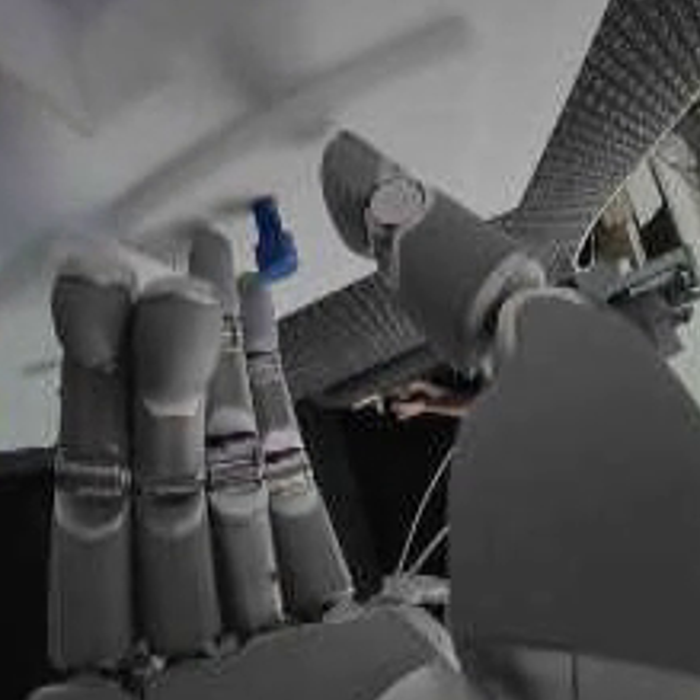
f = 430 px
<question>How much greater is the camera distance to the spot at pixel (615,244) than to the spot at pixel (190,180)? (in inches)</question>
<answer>48.1 inches</answer>
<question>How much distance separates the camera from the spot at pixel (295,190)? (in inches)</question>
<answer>5.5 inches</answer>
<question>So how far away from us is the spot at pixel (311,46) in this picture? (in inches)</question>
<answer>3.5 inches</answer>
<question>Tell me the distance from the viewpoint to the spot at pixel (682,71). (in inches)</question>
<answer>6.3 inches</answer>
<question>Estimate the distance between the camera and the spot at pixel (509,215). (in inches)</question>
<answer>10.9 inches</answer>
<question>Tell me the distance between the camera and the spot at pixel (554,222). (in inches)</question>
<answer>13.0 inches</answer>
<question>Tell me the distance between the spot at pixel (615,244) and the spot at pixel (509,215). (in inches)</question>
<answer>53.7 inches</answer>
